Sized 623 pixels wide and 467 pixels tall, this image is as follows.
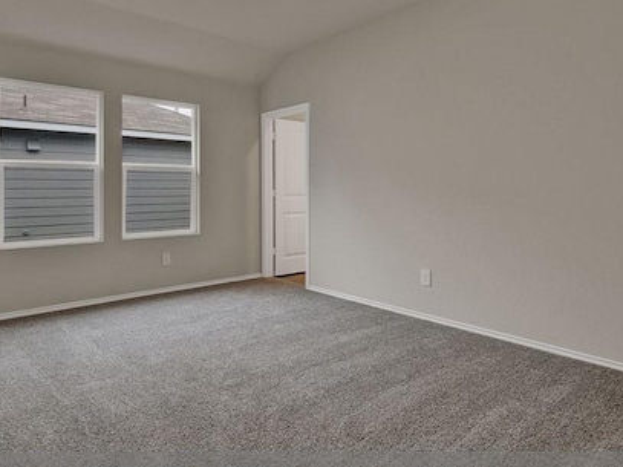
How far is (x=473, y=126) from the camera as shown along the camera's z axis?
11.7ft

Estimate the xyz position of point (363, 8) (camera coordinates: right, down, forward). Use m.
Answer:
(0.42, -1.85, 3.97)

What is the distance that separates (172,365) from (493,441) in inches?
71.9

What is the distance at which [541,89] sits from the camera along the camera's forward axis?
10.4 ft

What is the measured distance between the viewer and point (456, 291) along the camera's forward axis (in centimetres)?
372

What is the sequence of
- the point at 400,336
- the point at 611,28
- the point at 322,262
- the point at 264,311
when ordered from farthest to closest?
the point at 322,262 > the point at 264,311 > the point at 400,336 > the point at 611,28

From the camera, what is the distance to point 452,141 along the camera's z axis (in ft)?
12.1

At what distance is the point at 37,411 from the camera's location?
87.6 inches

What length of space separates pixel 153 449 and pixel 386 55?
353cm

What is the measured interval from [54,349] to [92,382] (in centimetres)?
72

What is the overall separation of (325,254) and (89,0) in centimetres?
299

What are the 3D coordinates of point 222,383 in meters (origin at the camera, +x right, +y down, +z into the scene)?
(-0.49, 0.83, 2.60)

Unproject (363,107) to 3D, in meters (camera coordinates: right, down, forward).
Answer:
(0.47, -1.14, 4.37)

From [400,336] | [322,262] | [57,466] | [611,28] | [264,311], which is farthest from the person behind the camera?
[322,262]

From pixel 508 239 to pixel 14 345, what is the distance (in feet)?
11.5

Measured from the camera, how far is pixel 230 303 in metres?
4.41

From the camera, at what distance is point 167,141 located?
491 centimetres

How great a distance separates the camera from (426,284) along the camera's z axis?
3928 millimetres

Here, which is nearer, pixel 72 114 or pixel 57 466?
pixel 57 466

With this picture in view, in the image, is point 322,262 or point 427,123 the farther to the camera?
point 322,262

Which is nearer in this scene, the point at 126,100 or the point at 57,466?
the point at 57,466

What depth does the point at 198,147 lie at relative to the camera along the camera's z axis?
16.7 feet

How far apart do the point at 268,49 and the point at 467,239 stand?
284cm
